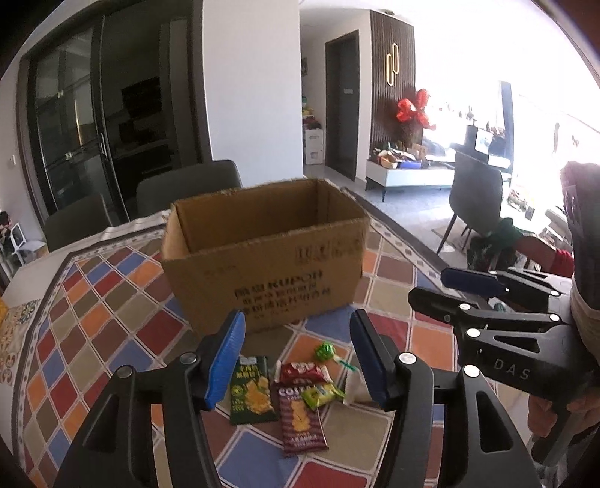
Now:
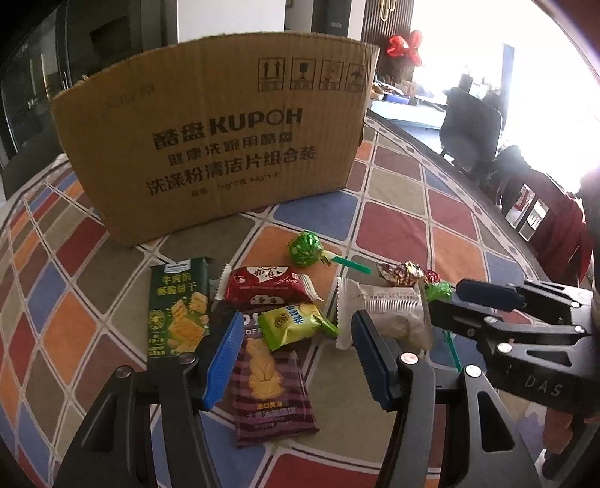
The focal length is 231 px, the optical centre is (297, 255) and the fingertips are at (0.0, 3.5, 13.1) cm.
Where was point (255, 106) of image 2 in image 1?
[294, 273]
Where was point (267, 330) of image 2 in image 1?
[307, 399]
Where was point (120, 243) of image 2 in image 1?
[199, 336]
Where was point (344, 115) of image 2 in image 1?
[348, 267]
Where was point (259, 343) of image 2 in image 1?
[298, 403]
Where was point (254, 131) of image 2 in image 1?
[293, 285]
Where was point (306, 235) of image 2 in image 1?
[325, 345]
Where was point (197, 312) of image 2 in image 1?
[263, 387]
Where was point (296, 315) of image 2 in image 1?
[322, 390]
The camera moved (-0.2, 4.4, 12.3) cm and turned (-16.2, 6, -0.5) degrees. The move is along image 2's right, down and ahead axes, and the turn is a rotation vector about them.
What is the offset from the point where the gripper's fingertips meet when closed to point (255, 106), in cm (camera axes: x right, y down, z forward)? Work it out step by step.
In image 1: (294, 273)
Lens distortion: too large to triangulate
Depth ≈ 12.4 cm
Right of the camera ≈ -2.7 cm
Down from the camera ≈ -9.5 cm
From the fingertips = (right, down, depth) - fingertips = (-2.7, -9.5, 12.4) - (0.0, 3.5, 13.1) = (-2.7, -13.0, -0.7) cm
Would closing now pinch that exact spot? no
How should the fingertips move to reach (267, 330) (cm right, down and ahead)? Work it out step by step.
In image 1: (307, 399)
Lens distortion: too large to triangulate
Depth ≈ 13.0 cm
Right of the camera ≈ -1.8 cm
Down from the camera ≈ 4.4 cm
From the fingertips = (right, down, depth) - fingertips = (-1.8, 4.4, 13.0) - (0.0, 3.5, 13.1) = (-1.8, 0.9, -0.1) cm
Would closing now pinch that exact spot? yes
